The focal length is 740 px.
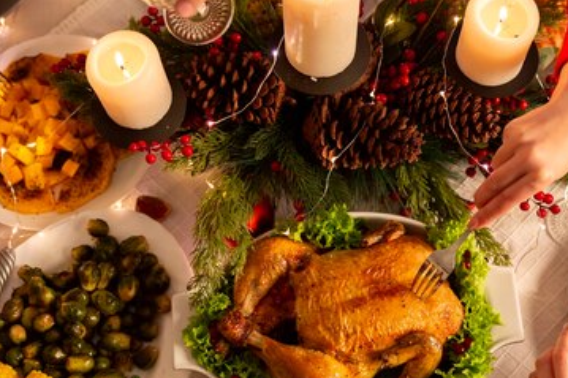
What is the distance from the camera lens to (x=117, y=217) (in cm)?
126

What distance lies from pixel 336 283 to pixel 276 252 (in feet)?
0.35

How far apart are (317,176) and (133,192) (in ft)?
1.19

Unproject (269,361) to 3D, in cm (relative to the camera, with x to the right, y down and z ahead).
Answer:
(-2, 25, 110)

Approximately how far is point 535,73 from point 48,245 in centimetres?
82

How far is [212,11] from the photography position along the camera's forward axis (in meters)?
1.16

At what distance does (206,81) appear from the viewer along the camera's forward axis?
3.68 feet

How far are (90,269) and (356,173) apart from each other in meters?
0.45

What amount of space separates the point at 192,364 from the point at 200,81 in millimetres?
422

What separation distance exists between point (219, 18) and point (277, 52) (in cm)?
13

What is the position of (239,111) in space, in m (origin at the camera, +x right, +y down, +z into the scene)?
(-0.07, -0.12, 1.12)

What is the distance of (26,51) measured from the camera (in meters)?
1.36

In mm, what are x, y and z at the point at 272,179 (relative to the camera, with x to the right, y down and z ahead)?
(-17, -15, 1177)

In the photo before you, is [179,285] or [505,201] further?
[179,285]

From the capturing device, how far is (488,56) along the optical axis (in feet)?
3.16

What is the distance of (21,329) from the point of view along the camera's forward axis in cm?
119

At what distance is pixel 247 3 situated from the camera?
1.23 m

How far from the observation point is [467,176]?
1236 mm

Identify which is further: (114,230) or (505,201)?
(114,230)

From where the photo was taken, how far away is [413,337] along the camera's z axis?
1070 mm
